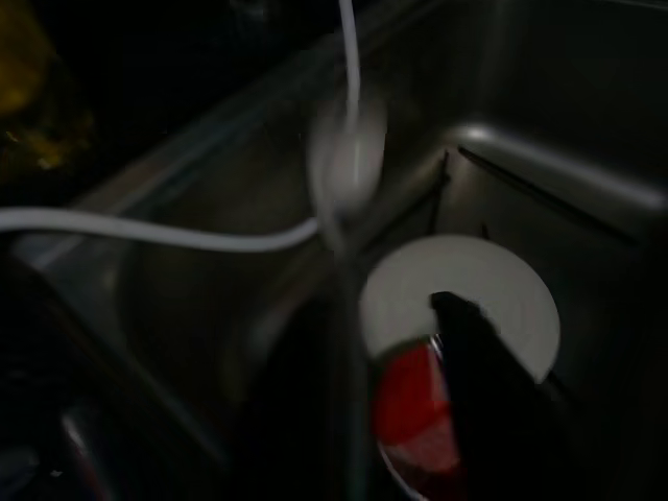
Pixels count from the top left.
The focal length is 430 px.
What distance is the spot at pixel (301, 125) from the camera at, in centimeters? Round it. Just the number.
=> 29
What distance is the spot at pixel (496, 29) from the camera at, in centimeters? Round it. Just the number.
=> 40
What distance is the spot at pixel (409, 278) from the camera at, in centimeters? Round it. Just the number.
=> 39
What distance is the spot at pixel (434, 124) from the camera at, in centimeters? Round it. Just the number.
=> 45
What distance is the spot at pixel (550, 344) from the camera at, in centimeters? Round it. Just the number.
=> 34
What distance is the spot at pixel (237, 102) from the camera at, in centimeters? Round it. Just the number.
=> 26
